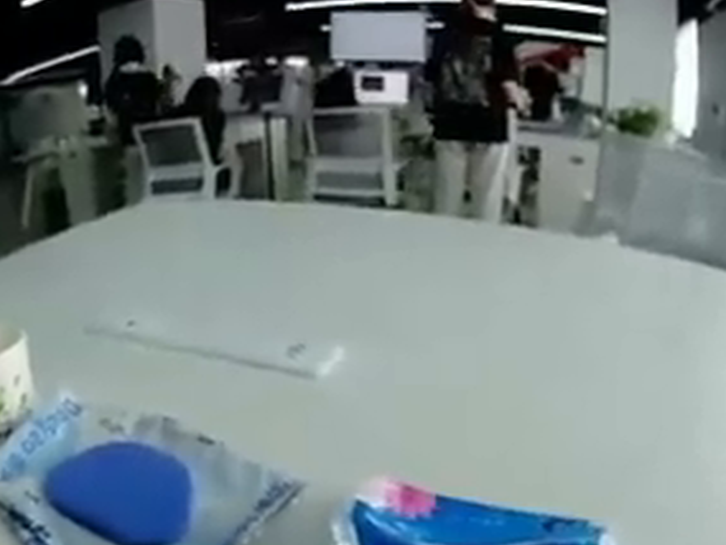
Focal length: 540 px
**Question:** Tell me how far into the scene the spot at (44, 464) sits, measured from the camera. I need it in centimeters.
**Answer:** 30.1

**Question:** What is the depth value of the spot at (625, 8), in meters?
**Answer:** 4.540

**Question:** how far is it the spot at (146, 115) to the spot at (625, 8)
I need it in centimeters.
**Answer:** 456.1

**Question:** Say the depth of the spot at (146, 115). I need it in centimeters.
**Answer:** 313.0

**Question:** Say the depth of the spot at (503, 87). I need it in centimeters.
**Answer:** 249.7

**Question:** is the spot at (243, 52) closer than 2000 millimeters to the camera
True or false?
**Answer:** False

